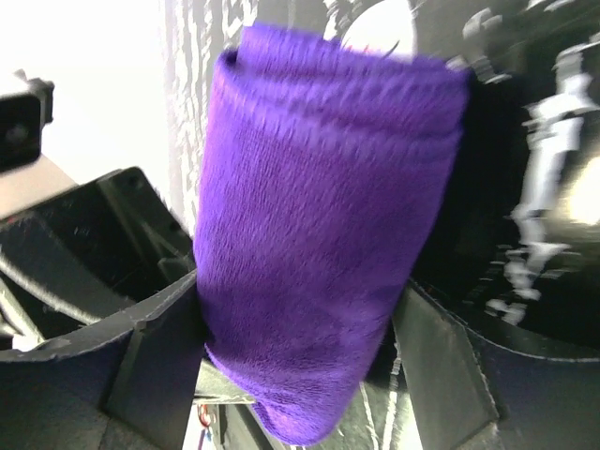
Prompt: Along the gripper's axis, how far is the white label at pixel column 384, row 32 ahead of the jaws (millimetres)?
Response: 68 mm

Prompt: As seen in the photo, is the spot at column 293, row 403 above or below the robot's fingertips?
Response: Below

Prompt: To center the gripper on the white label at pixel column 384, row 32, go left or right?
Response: Right

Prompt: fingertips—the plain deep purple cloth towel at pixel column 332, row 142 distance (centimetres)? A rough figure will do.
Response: 8 cm

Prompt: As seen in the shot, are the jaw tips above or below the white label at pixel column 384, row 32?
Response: Below

